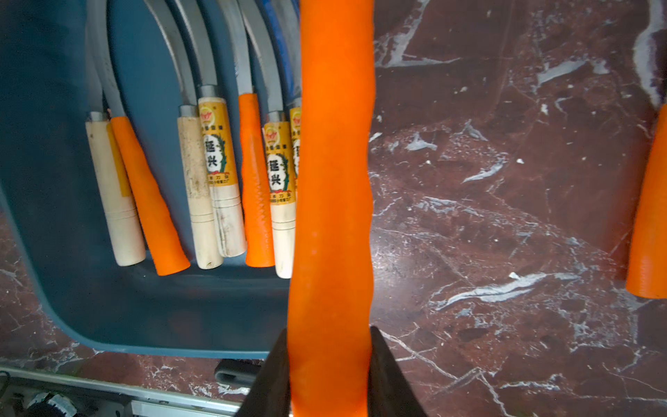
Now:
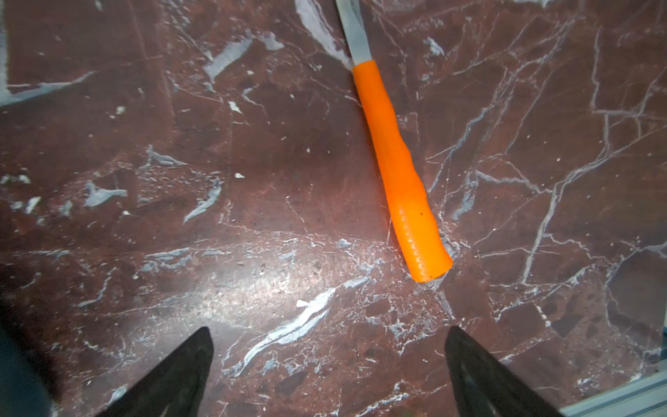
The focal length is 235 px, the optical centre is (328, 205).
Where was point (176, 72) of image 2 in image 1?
[516, 72]
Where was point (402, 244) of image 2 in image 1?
[632, 261]
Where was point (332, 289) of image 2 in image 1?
[544, 274]
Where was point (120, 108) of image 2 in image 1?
[464, 88]
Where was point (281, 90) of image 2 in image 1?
[587, 106]
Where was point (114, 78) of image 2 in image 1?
[471, 66]
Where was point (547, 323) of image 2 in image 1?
out of view
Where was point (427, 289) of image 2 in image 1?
[624, 307]
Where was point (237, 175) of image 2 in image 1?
[518, 160]
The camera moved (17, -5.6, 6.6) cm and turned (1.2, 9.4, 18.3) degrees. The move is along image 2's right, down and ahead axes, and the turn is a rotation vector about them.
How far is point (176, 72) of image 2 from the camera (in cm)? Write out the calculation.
Match in image 1: (516, 72)
Lens distortion: small, but non-square pixels can throw off triangulation
Depth by eye ≈ 14.0 cm
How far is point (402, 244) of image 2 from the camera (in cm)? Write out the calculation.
Match in image 1: (632, 261)
Lens distortion: small
With the camera's turn undone = (632, 261) rotated by (-1.2, -9.4, -18.3) degrees = (549, 180)
Disparity in x = 549 - 402 = 147 px
Pixels from centre = 549 - 328 = 221 px
Depth = (focal length × move right - pixels from centre × move ahead) / disparity = (235 × 17 - 221 × 6.6) / 147 = (3995 - 1458.6) / 147 = 2536.4 / 147 = 17.3 cm
